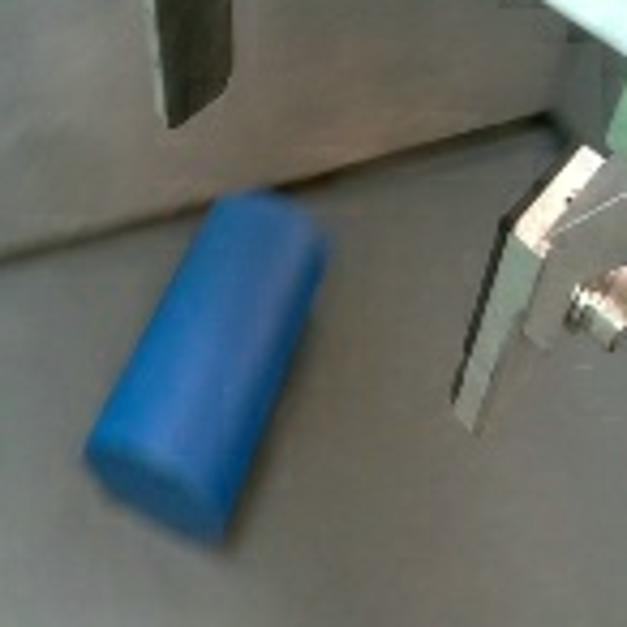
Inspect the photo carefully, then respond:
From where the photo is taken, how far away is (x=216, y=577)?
223 mm

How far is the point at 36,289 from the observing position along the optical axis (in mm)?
285

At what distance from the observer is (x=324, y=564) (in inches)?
8.94

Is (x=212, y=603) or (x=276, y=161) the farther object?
(x=276, y=161)

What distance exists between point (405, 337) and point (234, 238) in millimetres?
79

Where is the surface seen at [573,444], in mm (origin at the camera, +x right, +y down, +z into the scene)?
(98, 38, 258)

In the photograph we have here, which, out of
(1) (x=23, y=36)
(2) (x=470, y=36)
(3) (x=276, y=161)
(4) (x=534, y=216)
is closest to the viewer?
(4) (x=534, y=216)

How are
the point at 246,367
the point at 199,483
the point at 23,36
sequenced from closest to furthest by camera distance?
the point at 199,483 → the point at 246,367 → the point at 23,36

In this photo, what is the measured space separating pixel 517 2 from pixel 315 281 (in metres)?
0.16

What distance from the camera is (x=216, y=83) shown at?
0.543 feet

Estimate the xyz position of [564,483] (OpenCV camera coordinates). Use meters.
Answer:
(0.092, 0.047, 0.249)

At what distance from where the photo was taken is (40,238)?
0.29 metres

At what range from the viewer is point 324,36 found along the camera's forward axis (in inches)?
12.47

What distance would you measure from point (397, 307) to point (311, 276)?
0.152 ft

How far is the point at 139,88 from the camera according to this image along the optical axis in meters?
0.30

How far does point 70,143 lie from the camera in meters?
0.29

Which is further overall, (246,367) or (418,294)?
(418,294)

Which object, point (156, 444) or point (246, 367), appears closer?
point (156, 444)

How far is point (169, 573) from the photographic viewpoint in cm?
22.2

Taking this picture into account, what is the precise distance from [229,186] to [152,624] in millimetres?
155

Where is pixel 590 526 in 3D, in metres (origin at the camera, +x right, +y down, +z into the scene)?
(0.098, 0.057, 0.240)

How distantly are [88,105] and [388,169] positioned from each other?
14.3 centimetres

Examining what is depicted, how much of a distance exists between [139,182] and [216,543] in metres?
0.13
